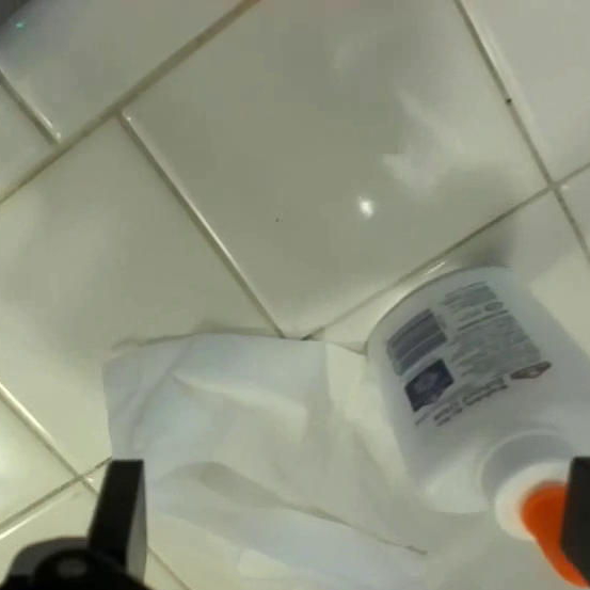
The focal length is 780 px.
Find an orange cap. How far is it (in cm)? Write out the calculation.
Position in the image: (544, 503)
Endpoints: (539, 485), (559, 575)
Size in the image = sqrt((559 - 539)^2 + (575 - 485)^2) = 92 px
Real size ≈ 2.5 cm
Depth = focal length * real size / size in the image = 780 * 2.5 / 92 = 21.2 cm
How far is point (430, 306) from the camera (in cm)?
29.1
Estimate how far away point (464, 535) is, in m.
0.36
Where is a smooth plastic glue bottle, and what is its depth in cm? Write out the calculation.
Position in the image: (501, 398)
Endpoints: (429, 501), (586, 355)
Size in the image = sqrt((586 - 429)^2 + (501 - 355)^2) = 214 px
Real size ≈ 6.8 cm
Depth = focal length * real size / size in the image = 780 * 6.8 / 214 = 24.8 cm
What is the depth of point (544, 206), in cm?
29.0
